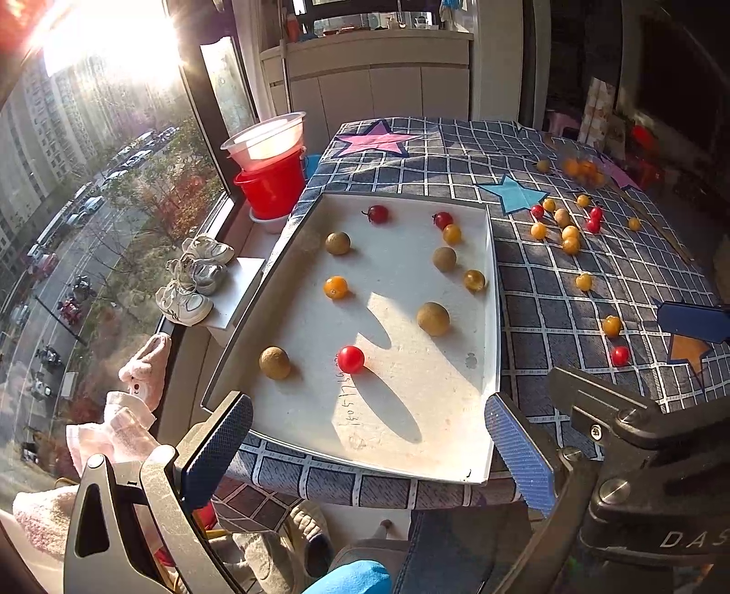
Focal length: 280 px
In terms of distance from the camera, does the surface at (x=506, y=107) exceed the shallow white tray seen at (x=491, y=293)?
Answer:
yes
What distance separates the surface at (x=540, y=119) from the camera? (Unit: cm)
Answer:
115 cm
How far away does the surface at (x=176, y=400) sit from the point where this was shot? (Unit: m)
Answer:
0.72 m
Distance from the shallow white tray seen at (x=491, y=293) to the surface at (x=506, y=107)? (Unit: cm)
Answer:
162 cm
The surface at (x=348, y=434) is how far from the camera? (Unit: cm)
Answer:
19 cm
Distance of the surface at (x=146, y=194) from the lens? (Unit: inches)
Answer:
31 in
